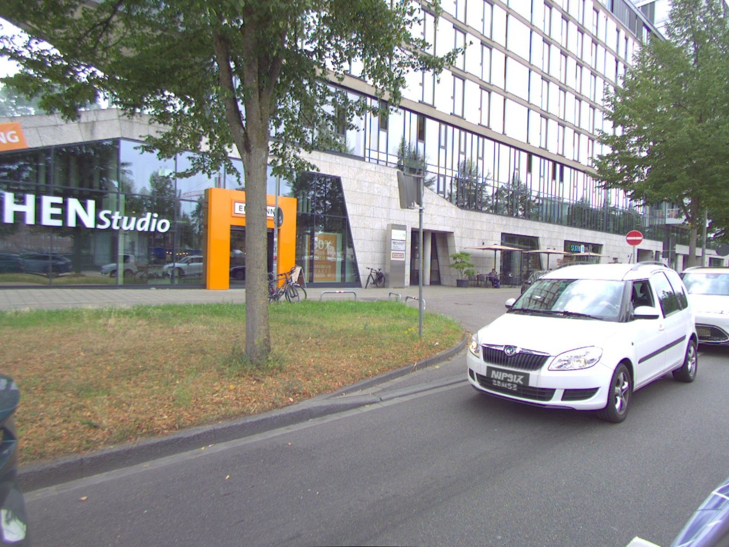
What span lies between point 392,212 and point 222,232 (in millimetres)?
10208

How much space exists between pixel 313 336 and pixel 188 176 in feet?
12.6

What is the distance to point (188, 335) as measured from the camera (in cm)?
796

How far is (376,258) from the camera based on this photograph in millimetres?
24638

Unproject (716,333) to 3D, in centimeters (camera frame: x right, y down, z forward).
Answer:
(649, 106, 837)

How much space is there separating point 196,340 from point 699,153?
57.4 feet

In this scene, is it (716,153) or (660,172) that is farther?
(660,172)

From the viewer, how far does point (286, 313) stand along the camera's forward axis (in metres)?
11.1

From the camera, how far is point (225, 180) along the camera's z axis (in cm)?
1889

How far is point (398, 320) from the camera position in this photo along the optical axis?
10869mm

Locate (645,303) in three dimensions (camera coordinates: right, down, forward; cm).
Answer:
(360, 37, 580)

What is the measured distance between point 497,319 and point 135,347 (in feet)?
17.1

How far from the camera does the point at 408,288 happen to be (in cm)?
2405

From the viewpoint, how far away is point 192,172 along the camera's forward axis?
868 cm

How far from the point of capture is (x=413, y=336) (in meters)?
8.42

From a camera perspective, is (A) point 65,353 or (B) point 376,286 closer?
(A) point 65,353

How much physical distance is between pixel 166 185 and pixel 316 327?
118ft

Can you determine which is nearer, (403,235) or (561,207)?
(403,235)

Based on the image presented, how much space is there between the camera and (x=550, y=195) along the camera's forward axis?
37208mm

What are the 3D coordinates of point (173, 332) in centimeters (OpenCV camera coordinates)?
(-344, 103, 816)

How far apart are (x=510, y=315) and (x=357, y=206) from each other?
18.7 meters

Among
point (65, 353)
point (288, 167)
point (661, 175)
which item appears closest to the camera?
point (65, 353)

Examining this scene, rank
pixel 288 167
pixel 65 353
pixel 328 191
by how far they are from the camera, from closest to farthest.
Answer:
pixel 65 353 < pixel 288 167 < pixel 328 191
